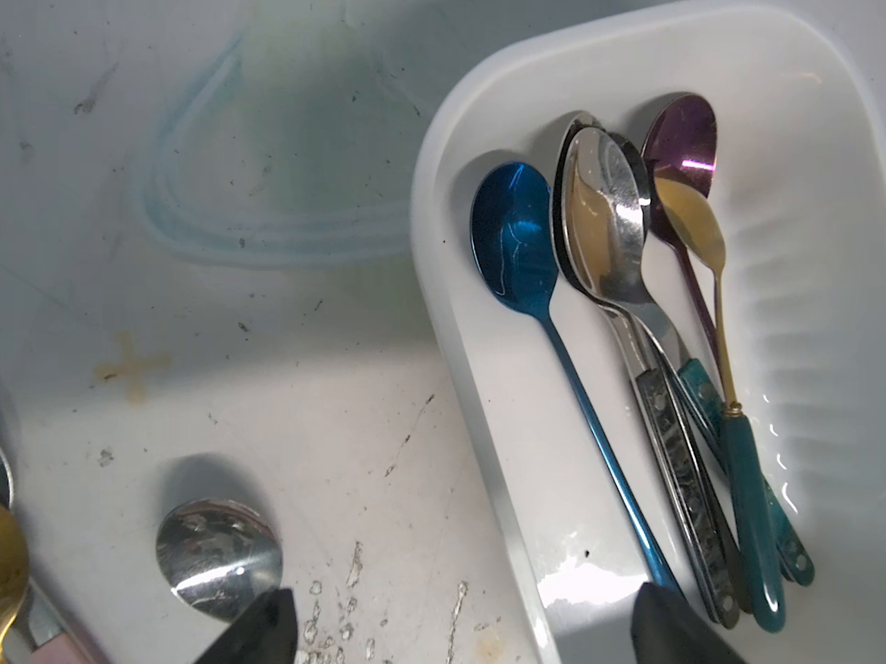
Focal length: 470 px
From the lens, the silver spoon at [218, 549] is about 6 in away.
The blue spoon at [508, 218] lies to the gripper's right.
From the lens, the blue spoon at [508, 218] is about 7 in away.
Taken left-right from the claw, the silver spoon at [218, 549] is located 3 in to the left.
